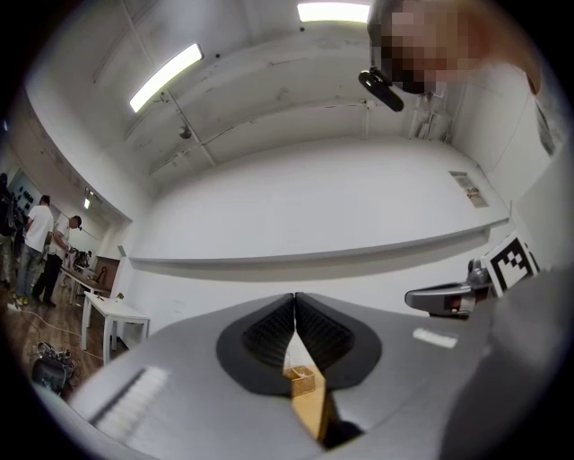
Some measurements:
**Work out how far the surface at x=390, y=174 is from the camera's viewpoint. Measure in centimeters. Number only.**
106.1

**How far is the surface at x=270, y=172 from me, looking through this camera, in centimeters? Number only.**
144.3

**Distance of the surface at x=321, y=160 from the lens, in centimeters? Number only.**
136.2

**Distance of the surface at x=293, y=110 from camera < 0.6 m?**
no

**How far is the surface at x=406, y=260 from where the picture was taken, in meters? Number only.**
0.806

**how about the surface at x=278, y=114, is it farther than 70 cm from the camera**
yes

